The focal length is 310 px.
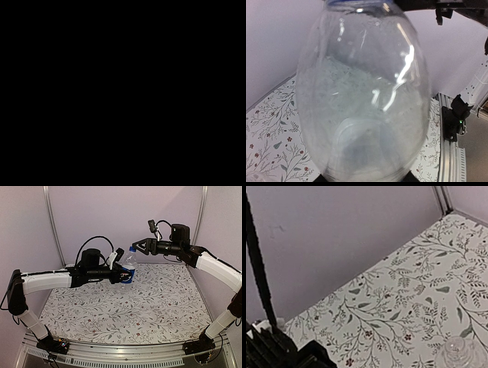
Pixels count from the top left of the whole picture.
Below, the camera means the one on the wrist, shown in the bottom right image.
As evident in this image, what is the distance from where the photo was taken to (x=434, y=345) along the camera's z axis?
56.6 centimetres

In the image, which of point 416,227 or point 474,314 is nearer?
point 474,314

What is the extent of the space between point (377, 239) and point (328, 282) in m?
0.177

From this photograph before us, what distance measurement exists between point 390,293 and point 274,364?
1.896 ft

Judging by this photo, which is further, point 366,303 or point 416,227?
point 416,227

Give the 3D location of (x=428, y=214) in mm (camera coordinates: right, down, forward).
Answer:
(184, -181, 903)

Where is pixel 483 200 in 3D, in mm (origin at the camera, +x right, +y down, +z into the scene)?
(295, -186, 731)

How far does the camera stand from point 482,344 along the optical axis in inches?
20.60

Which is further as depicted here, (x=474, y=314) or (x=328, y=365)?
(x=474, y=314)

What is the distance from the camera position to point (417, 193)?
0.853 m

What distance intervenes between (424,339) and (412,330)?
1.38 inches

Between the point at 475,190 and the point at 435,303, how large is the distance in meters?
0.314

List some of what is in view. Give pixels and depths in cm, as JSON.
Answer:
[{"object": "plain bottle", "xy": [463, 360], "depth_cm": 51.6}]

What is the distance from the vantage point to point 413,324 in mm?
626

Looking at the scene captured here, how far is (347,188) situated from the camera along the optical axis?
0.754 m

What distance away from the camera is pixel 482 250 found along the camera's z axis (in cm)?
69.0

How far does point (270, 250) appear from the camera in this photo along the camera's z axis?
0.735 meters

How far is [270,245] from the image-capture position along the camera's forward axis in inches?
28.74
